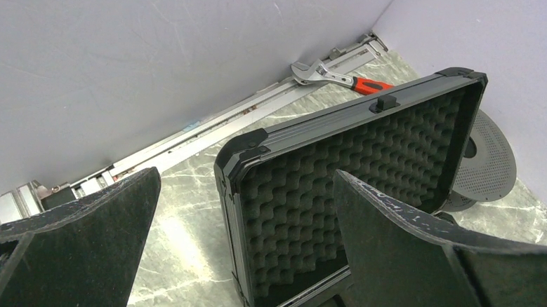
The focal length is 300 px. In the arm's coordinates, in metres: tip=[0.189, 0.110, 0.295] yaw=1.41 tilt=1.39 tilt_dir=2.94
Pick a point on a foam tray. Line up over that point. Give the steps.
Foam tray: pixel (397, 145)
Spot straight below the gripper: (196, 255)
Offset right in the picture ≈ 0.212 m
Offset up in the picture ≈ 0.113 m
Picture right, in the arm's axes = (cos(yaw), sin(yaw)) = (cos(1.41), sin(1.41)) = (0.160, 0.987)
Picture up, in the arm's axes = (-sin(yaw), cos(yaw)) = (-0.987, 0.160)
Move = offset right × picture right + offset up × picture up = 0.212 × (0.160, 0.987) + 0.113 × (-0.987, 0.160) = (-0.078, 0.227) m
Target = tip + move = (0.189, 0.110) + (-0.078, 0.227) = (0.111, 0.337) m
Length of the move = √((-0.078)² + 0.227²) = 0.240 m
Already lined up (within 0.02 m)? 0.240 ≥ 0.02, so no
